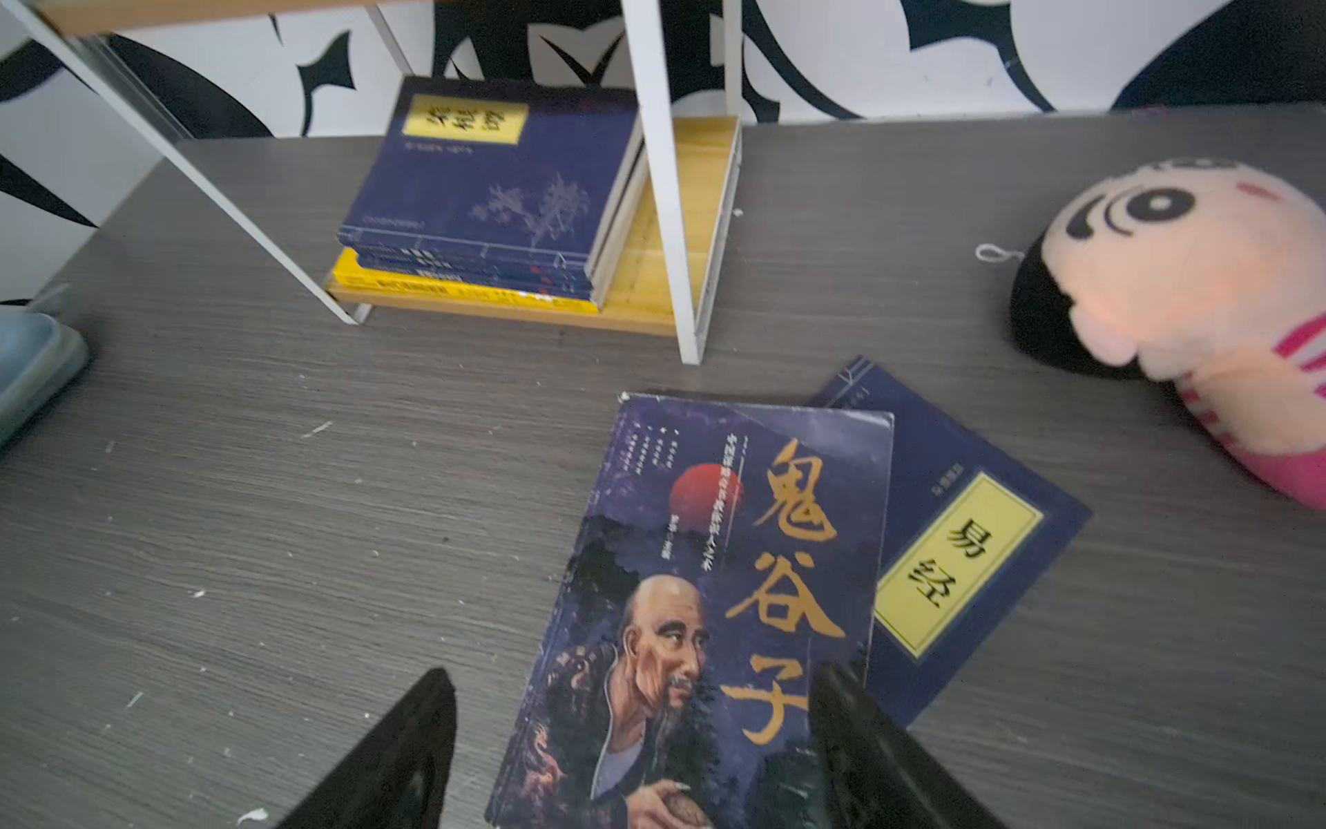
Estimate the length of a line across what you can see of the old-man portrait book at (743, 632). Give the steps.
Actual size ≈ 14.1 cm
Edge pixels: (558, 592), (857, 658)
Size in the image = √((857 - 558)² + (658 - 592)²) = 306 px
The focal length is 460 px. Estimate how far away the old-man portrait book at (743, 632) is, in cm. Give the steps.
Depth = focal length × actual size / size in the image = 460 × 14.1 / 306 = 21.2 cm
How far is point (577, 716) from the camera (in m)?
0.216
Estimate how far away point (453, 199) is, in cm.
30.7
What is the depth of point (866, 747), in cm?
7.5
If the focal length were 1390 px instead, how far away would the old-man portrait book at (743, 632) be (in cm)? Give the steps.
Depth = focal length × actual size / size in the image = 1390 × 14.1 / 306 = 64.0 cm
